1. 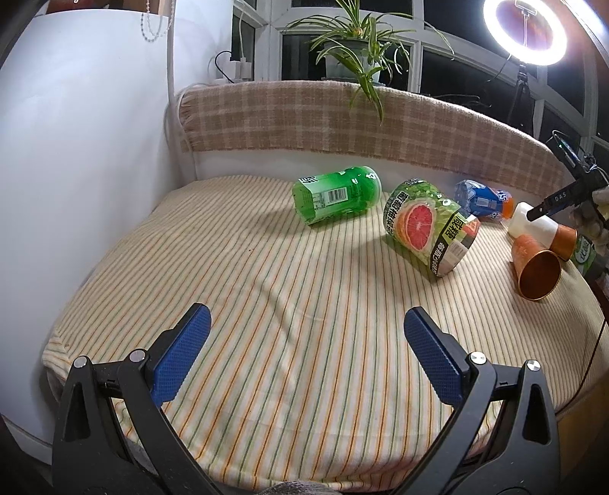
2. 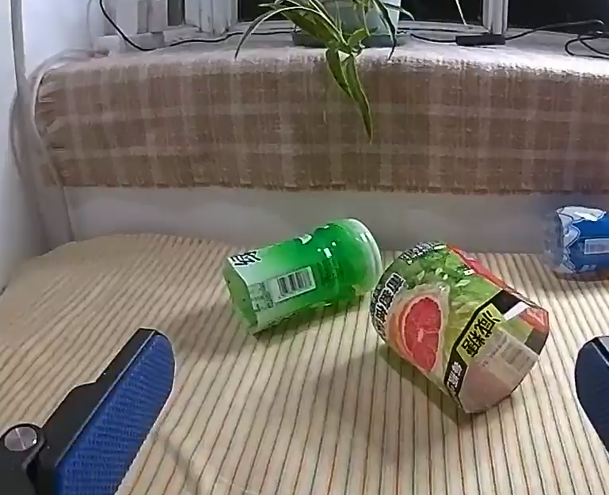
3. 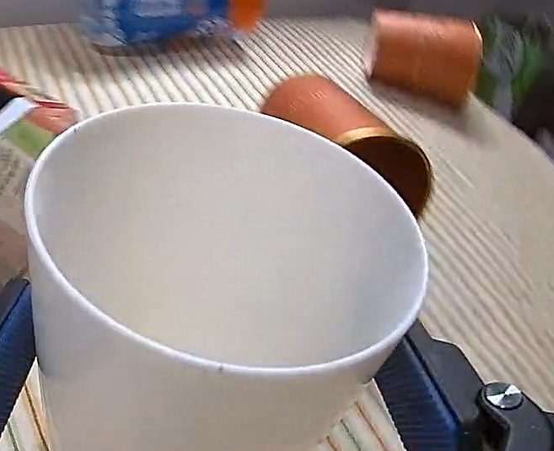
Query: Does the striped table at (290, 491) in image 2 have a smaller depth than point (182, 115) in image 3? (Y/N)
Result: N
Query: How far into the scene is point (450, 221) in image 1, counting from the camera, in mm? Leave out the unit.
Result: 203
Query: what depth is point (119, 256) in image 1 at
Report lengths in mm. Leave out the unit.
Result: 247
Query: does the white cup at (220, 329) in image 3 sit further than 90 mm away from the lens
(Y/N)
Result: Y
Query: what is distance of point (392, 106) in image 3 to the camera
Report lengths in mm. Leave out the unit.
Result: 391
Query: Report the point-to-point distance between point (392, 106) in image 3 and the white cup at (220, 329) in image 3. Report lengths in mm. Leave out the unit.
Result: 286
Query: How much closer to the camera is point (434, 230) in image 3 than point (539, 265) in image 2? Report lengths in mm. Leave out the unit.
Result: 160
